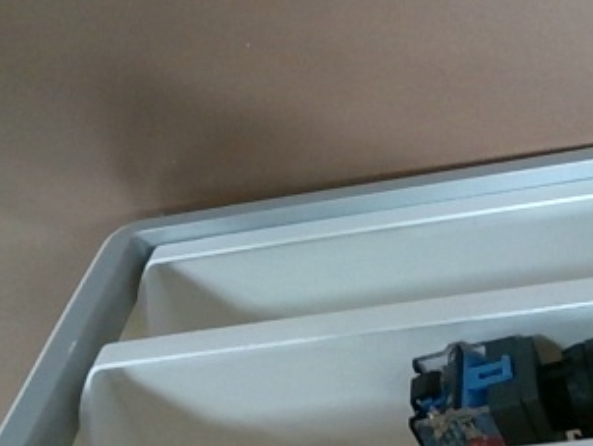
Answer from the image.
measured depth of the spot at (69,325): 26.9 cm.
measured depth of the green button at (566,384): 21.4 cm.
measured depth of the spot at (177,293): 30.8 cm.
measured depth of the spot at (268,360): 24.4 cm.
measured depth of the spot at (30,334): 38.0 cm.
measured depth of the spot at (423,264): 29.0 cm.
